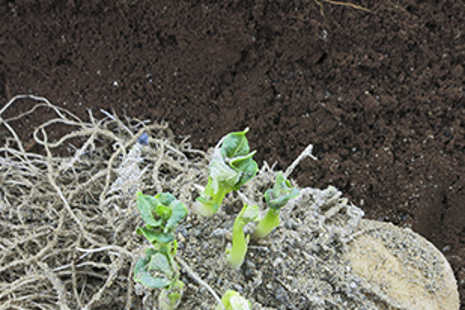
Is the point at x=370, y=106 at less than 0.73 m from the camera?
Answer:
yes
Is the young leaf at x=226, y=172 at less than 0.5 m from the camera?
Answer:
yes
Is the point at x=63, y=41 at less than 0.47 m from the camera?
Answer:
yes
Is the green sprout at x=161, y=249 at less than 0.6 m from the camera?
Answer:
yes
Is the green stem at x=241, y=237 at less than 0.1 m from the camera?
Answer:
no
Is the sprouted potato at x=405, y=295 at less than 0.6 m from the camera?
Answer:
yes
